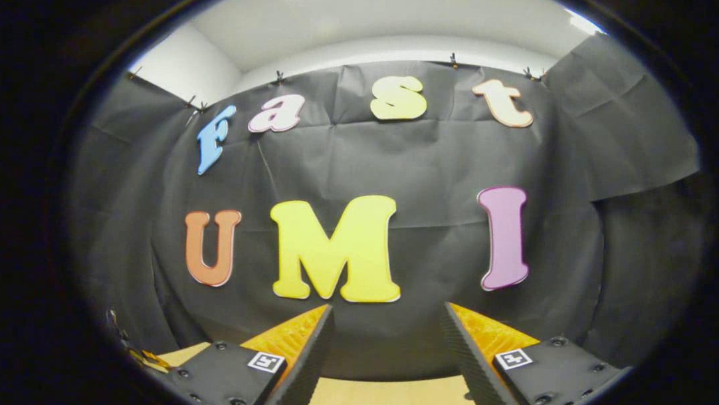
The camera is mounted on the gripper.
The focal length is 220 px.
How far away from the viewer does the spot at (x=284, y=232) sit?
Answer: About 0.679 m from the camera.
How far from the camera would you say the spot at (x=414, y=292) is?
Answer: About 0.534 m.
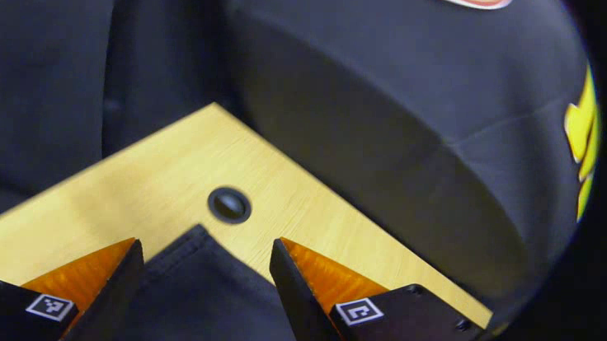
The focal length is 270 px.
How far away from the viewer does the spot at (x=222, y=327) sit?
Answer: About 0.202 m from the camera.
How far from the camera would you say the spot at (x=11, y=90) is?
Answer: About 0.255 m.
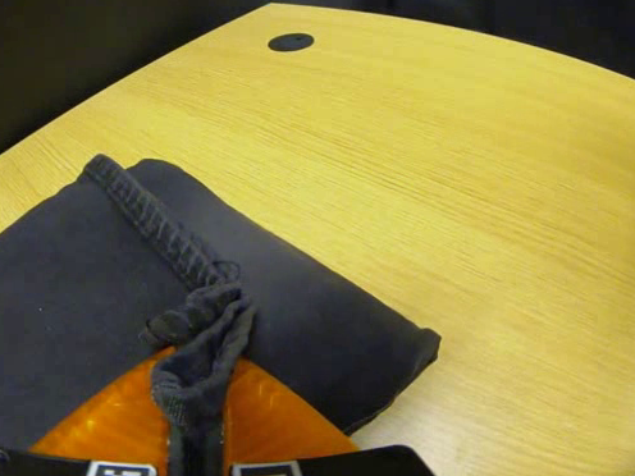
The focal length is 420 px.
How far away from the viewer does the spot at (x=514, y=329) sit?
Answer: About 0.192 m from the camera.
How far from the camera would you say the spot at (x=252, y=375) is?
Answer: About 0.127 m.
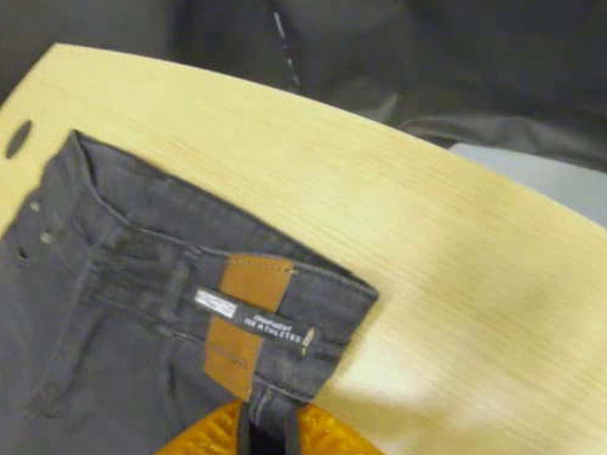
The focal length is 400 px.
How far away from the viewer does the spot at (x=452, y=46) sit?
Answer: About 0.668 m from the camera.
How far from the camera would you say the spot at (x=36, y=334) is?
Answer: About 0.214 m.
